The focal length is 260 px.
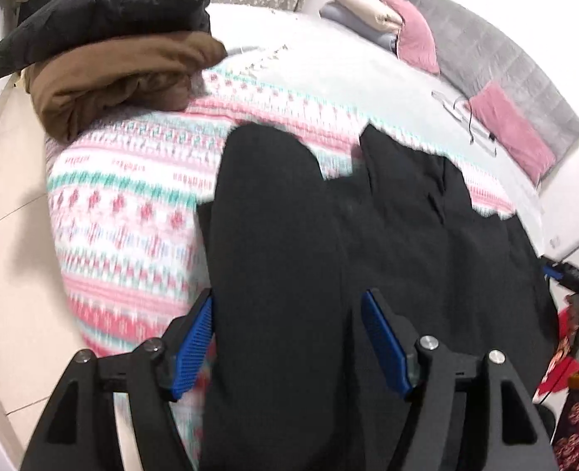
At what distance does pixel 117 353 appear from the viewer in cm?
13.5

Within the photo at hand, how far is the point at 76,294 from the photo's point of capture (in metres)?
0.141

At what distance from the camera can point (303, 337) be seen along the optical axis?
11.1 cm

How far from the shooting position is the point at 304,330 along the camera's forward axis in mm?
112

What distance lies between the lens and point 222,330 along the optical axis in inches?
4.21

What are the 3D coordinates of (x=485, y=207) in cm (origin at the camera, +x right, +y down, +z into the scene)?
(44.7, -6.1, 45.9)

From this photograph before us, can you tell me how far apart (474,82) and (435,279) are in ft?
6.063

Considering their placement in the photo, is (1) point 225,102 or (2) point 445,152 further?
(2) point 445,152

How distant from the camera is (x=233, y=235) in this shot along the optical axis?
0.126 m

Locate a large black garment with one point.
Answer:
[341,237]

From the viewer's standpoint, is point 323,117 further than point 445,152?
No

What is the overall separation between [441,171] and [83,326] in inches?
16.96

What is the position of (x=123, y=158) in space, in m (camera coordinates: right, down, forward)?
(-0.172, -0.079, 0.217)

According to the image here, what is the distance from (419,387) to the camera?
0.189 ft

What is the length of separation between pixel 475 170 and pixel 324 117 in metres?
0.504

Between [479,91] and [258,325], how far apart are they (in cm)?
198.2

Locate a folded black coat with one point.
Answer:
(104, 16)

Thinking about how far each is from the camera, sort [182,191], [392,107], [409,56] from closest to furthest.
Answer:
[182,191] < [392,107] < [409,56]

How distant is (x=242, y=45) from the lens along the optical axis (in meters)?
0.501
